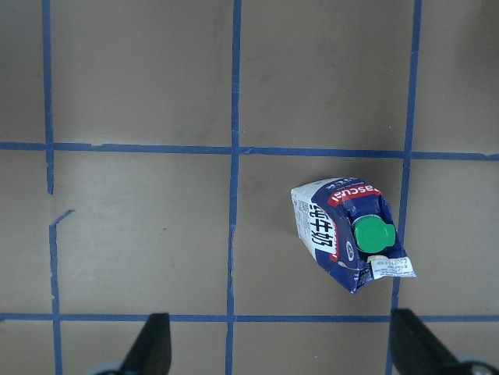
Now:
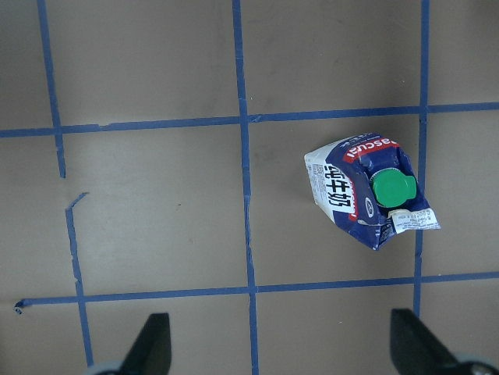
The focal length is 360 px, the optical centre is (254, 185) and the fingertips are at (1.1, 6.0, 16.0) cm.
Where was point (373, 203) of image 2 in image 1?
[354, 247]
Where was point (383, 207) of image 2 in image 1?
[363, 251]
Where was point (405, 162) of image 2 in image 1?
[385, 210]
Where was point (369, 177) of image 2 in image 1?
[352, 222]
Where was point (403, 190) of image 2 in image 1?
[382, 237]
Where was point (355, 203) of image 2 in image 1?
[336, 244]
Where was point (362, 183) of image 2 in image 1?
[344, 228]
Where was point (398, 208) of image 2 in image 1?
[377, 254]
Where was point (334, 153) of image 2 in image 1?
[319, 194]
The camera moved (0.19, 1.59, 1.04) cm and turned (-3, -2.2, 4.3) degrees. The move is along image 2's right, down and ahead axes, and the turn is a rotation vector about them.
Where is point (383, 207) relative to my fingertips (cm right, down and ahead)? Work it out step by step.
Same point in image 1: (363, 251)
Lens distortion: small
Without the rotation = (363, 251) rotated by (3, 2.2, -4.3) degrees = (381, 224)
Parallax in y = 224 - 207 = 17 px
Pixels from centre = 224 - 185 = 39 px
Depth = (focal length · move down - pixels from centre · move ahead) / parallax = (360 · 1.59 - 39 · 1.04) / 17 = (572.4 - 40.56) / 17 = 531.84 / 17 = 31.3 cm
Right of the camera = (x - centre x) · depth / focal length = (383 - 254) · 31.3 / 360 = 11.2 cm
Down from the camera = (y - centre y) · depth / focal length = (207 - 185) · 31.3 / 360 = 1.9 cm
Offset = (right, down, depth) - fingertips = (11.2, 1.9, 31.3) - (1.1, 6.0, 16.0) = (10.1, -4.1, 15.3) cm
Is that point where the fingertips would close? no
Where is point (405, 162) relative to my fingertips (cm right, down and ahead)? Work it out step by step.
Same point in image 1: (385, 210)
Lens distortion: small
Without the rotation = (385, 210) rotated by (3, 2.2, -4.3) degrees = (401, 181)
Parallax in y = 181 - 162 = 19 px
Pixels from centre = 181 - 185 = -4 px
Depth = (focal length · move down - pixels from centre · move ahead) / parallax = (360 · 1.59 - (-4) · 1.04) / 19 = (572.4 - (-4.16)) / 19 = 576.56 / 19 = 30.3 cm
Right of the camera = (x - centre x) · depth / focal length = (405 - 254) · 30.3 / 360 = 12.7 cm
Down from the camera = (y - centre y) · depth / focal length = (162 - 185) · 30.3 / 360 = -1.9 cm
Offset = (right, down, depth) - fingertips = (12.7, -1.9, 30.3) - (1.1, 6.0, 16.0) = (11.6, -7.9, 14.3) cm
Is that point where the fingertips would close? no
